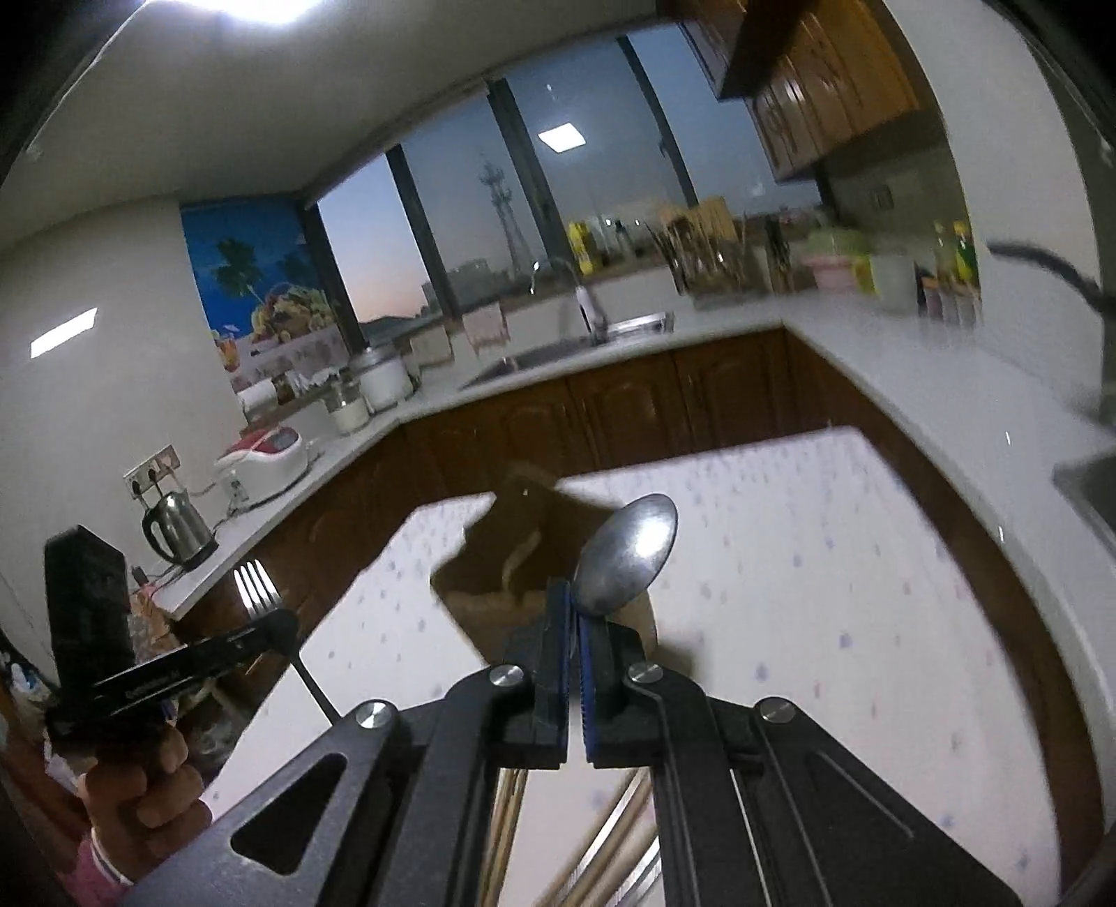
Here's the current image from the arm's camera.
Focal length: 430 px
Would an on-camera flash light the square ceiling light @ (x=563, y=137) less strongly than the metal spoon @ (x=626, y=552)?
yes
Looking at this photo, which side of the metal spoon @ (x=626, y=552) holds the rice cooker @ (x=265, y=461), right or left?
left
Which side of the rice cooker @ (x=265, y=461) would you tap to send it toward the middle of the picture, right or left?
left
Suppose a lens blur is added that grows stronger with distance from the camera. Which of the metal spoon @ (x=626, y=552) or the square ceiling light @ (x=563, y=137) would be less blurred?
the metal spoon
